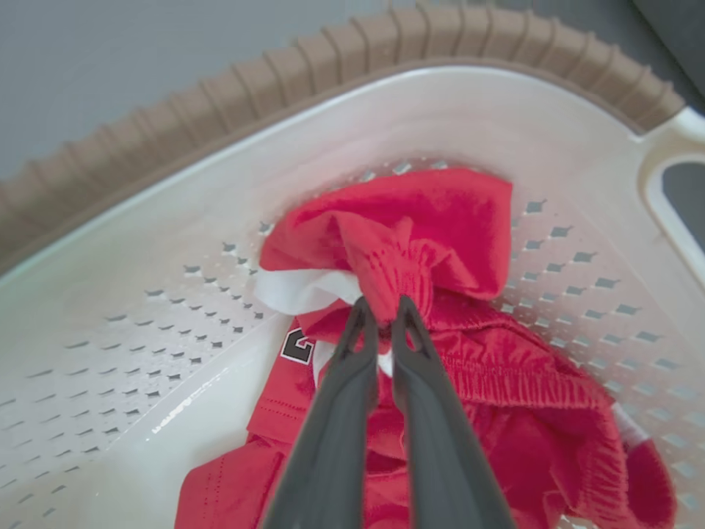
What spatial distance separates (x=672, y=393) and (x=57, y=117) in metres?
0.40

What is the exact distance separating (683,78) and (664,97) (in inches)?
10.79

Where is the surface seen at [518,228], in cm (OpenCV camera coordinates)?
(6.7, -1.4, 13.8)

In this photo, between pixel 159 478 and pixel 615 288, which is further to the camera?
pixel 159 478

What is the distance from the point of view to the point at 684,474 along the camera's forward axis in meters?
0.12

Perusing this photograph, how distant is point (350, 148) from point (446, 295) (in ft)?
0.23

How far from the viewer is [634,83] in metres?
0.08

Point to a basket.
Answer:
(142, 133)

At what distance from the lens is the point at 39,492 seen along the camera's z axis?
17.1 cm

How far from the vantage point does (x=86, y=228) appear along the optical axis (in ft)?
0.32

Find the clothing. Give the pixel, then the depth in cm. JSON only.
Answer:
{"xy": [451, 213], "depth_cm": 12.7}

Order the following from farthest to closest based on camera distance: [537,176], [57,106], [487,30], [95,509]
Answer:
1. [57,106]
2. [95,509]
3. [537,176]
4. [487,30]

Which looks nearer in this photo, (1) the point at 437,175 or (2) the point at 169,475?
(1) the point at 437,175

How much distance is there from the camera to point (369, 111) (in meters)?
0.10

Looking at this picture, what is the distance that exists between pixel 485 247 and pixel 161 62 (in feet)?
0.95

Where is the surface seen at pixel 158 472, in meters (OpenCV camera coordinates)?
(-0.118, 0.127, 0.218)

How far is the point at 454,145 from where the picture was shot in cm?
11.7

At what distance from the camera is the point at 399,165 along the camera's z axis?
12.7 centimetres

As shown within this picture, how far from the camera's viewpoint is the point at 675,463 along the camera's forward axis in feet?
0.40
